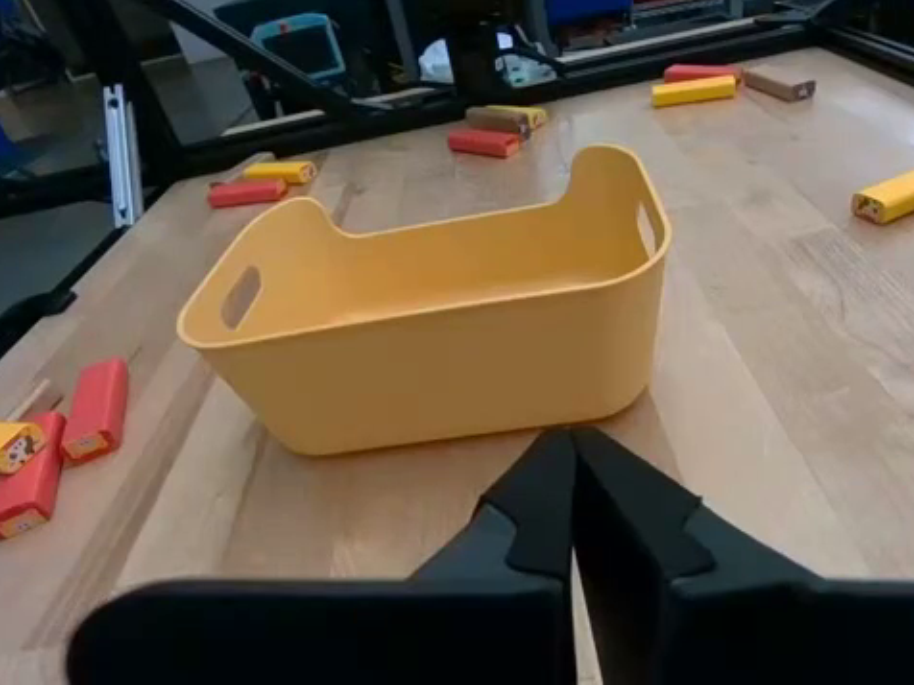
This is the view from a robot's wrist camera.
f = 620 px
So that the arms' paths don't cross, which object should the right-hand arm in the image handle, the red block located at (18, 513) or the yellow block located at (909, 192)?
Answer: the yellow block
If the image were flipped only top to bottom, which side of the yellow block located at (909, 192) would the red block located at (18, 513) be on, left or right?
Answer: left
